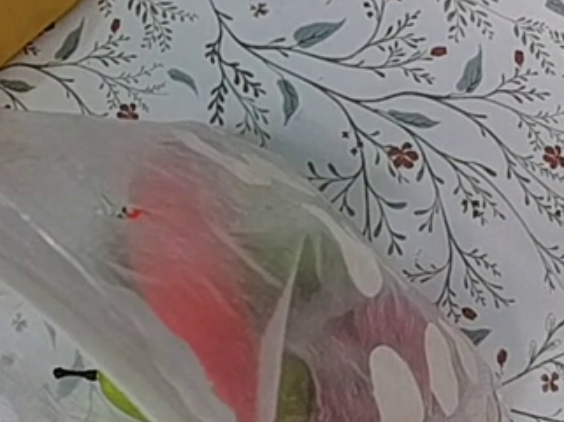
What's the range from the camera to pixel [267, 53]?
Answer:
The camera is 347 mm from pixel [267, 53].
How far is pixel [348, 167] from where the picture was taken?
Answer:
It's roughly 331 mm from the lens.
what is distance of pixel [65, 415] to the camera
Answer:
Close to 319 mm.
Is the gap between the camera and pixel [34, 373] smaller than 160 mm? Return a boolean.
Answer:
False
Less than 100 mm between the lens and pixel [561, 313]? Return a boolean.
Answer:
False
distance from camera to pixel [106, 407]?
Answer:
319 mm.
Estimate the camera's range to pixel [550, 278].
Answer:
Close to 311 mm.
